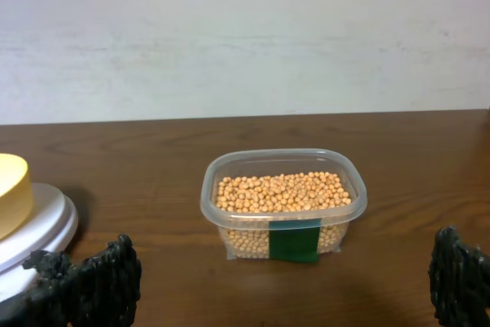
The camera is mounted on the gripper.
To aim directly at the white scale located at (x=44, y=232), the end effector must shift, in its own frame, down.
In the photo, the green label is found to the right of the gripper.
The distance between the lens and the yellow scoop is 26.6cm.
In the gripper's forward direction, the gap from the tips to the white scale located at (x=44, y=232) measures 15.5cm.
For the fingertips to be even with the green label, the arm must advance 15.0cm.
